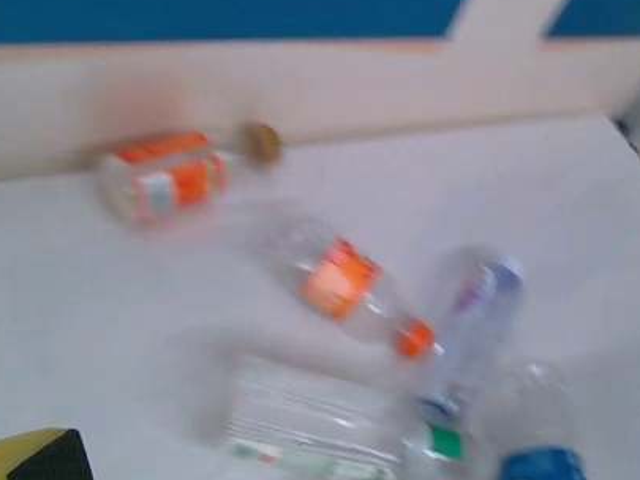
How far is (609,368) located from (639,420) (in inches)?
2.10

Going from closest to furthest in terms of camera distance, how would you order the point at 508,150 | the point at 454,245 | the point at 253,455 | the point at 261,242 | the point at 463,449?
the point at 253,455
the point at 463,449
the point at 261,242
the point at 454,245
the point at 508,150

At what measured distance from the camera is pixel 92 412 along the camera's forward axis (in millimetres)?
444

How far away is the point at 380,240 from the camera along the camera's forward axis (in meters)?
0.596

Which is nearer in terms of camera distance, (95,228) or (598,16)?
(95,228)

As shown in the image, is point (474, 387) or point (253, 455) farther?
point (474, 387)

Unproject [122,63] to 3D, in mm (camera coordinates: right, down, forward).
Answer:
(-151, -136, 493)

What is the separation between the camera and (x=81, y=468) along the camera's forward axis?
9.9 centimetres

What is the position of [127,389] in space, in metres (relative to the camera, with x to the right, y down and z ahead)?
(-0.136, 0.106, 0.460)

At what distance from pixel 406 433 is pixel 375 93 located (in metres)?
0.342

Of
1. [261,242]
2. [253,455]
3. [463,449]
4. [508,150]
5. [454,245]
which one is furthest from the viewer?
[508,150]

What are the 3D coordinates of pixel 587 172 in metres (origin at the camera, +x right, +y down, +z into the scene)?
(0.332, -0.083, 0.740)

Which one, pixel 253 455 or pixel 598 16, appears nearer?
pixel 253 455

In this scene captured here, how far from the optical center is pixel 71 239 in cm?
51.6

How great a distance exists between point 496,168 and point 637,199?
0.197m

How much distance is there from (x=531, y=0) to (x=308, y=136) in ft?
0.861

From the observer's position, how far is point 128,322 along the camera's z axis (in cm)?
48.8

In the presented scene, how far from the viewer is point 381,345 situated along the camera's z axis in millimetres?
524

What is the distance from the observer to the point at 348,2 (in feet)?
1.701

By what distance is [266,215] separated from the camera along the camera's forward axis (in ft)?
1.897

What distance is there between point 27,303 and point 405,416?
29.1cm

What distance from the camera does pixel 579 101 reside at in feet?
2.578

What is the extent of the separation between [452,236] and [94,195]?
0.335 m
